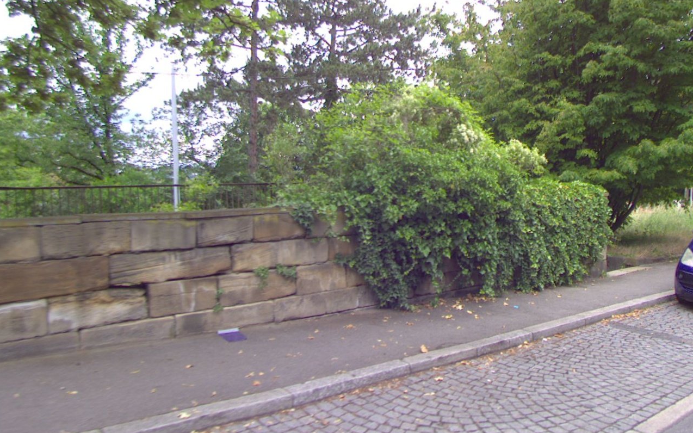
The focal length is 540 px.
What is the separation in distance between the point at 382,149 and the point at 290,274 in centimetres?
228

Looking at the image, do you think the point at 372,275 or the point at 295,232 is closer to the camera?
the point at 295,232

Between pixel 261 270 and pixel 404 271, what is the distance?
177cm

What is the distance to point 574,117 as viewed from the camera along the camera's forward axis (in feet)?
37.0

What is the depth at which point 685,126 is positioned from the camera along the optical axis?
1230 cm

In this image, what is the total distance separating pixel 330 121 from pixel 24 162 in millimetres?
25707

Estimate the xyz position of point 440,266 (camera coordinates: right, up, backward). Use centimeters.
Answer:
(120, -62, -685)

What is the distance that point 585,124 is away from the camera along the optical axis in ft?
37.1

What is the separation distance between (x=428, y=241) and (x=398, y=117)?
1649mm

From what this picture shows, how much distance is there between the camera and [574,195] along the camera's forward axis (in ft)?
27.6

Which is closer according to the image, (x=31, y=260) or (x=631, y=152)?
(x=31, y=260)

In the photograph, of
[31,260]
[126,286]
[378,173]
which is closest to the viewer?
[31,260]

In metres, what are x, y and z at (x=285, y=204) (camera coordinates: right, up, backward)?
(-0.62, 0.12, -5.54)

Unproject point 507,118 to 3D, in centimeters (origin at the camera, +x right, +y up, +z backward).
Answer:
(415, 242, -1374)

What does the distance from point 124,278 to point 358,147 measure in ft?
9.94

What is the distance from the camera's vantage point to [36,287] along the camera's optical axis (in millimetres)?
4226

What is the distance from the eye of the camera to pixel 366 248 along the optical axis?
606 centimetres

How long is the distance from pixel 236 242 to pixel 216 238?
0.80 feet

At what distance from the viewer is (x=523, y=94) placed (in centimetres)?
1288

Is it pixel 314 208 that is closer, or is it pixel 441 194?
pixel 314 208

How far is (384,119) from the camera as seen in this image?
6595 mm

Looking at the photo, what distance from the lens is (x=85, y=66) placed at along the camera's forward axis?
30.9 feet

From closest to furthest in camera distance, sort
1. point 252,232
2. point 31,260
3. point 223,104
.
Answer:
point 31,260 < point 252,232 < point 223,104
